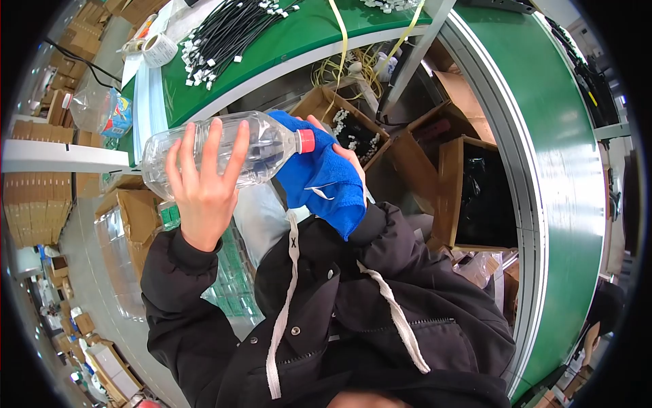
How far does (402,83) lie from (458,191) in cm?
37.7

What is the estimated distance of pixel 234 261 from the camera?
81.0 centimetres

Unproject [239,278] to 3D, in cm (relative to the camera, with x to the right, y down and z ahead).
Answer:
(-34.4, 31.7, 80.3)

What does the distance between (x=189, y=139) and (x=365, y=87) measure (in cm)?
97.9

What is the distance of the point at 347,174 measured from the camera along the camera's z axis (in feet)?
0.79

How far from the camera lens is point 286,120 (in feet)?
0.86

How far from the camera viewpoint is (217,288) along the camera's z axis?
2.666 ft

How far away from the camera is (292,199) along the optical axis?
0.32 meters

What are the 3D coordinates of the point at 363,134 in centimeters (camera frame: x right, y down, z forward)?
(19.9, -32.6, 92.9)

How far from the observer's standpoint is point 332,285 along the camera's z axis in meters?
0.25

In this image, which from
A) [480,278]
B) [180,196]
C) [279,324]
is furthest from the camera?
[480,278]

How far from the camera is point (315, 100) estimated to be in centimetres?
96.0

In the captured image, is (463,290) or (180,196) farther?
(463,290)

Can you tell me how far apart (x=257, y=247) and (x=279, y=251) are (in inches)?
2.46

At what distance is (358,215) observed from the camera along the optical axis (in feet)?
0.88

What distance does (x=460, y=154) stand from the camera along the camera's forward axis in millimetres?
488

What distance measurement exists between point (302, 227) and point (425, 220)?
31.95 inches

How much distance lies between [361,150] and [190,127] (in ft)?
2.77

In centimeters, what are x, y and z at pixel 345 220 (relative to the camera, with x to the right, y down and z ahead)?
(3.3, 2.3, 27.8)

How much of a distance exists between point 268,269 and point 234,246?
0.43m

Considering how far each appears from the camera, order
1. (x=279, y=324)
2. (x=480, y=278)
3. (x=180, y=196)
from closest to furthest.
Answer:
(x=180, y=196) < (x=279, y=324) < (x=480, y=278)
